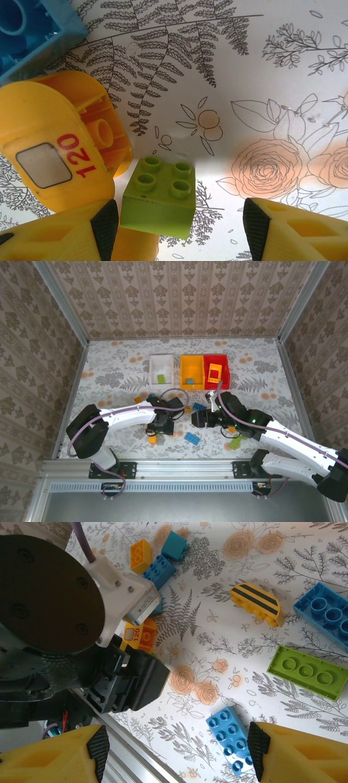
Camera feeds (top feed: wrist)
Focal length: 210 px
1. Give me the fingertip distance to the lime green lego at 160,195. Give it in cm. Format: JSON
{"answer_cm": 1.1}
